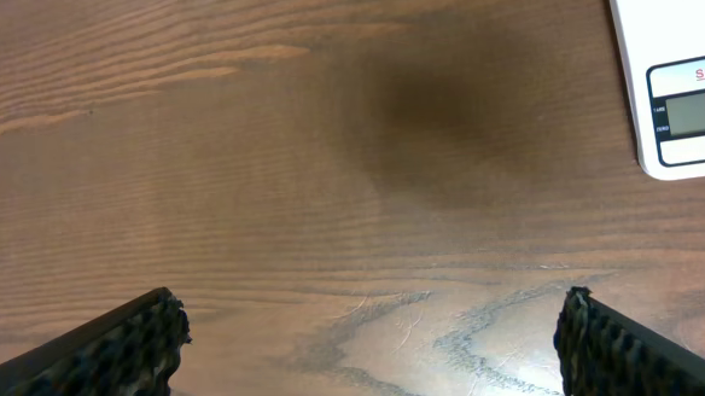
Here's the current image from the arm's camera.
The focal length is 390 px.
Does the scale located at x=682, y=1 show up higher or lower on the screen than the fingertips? Higher
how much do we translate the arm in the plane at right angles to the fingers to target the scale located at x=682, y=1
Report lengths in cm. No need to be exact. Right 16cm and up 7cm
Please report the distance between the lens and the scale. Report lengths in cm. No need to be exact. 21cm
